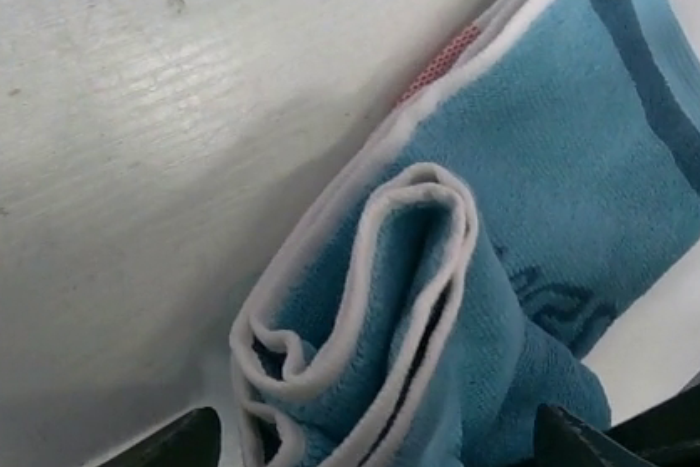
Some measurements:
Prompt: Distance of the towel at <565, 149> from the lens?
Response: The camera is 0.187 meters from the towel at <565, 149>.

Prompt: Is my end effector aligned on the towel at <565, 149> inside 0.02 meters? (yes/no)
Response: no

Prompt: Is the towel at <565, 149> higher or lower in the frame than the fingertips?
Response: In the frame, the towel at <565, 149> appears higher than the fingertips.

